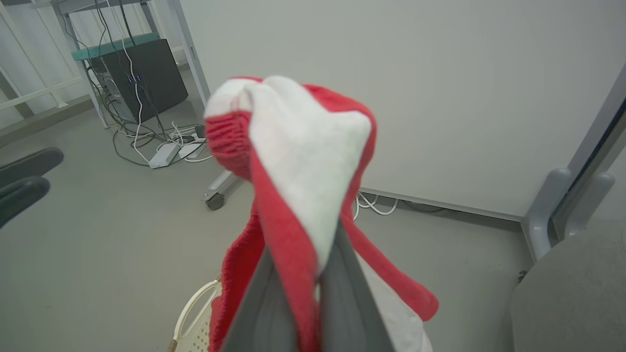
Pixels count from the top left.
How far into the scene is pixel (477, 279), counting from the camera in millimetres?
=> 567 mm
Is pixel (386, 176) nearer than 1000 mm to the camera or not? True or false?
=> True
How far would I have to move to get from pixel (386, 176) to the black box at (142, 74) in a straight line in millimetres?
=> 1664 mm
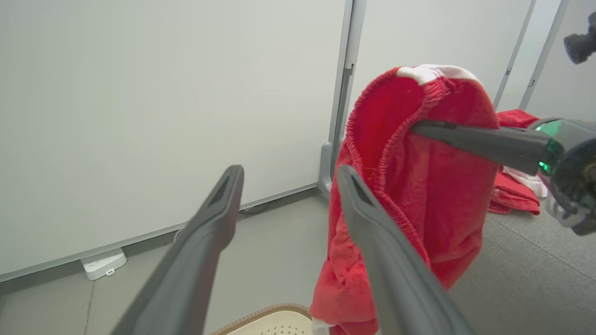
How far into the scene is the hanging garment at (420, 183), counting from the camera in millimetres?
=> 183 mm
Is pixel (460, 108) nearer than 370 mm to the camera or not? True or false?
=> True
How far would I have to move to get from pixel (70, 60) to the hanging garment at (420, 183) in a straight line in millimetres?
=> 607 mm
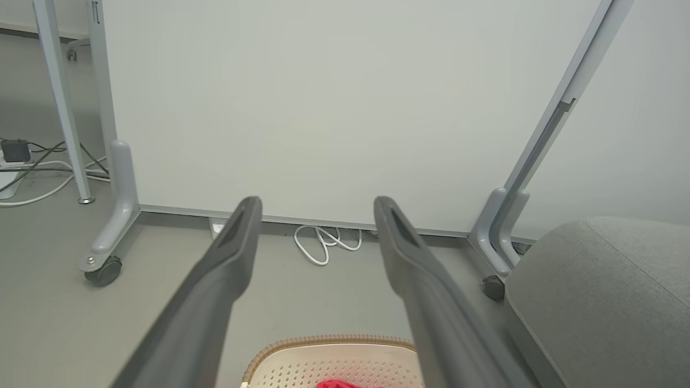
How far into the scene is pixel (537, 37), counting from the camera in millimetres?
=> 633 mm
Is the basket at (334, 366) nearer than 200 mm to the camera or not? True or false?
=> False
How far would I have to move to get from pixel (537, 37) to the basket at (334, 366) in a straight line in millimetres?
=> 748 mm
